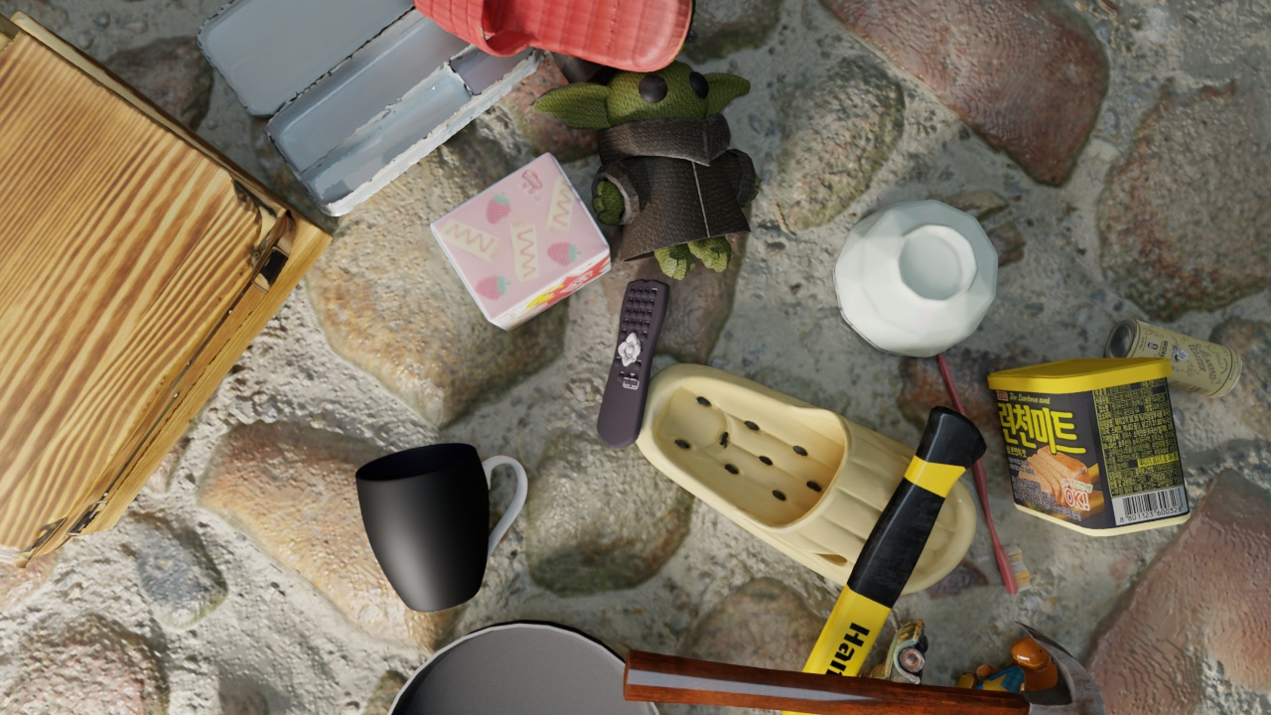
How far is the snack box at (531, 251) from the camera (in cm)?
63.4
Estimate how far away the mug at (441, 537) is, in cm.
64.0
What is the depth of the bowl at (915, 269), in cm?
64.7
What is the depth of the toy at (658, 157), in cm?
63.4
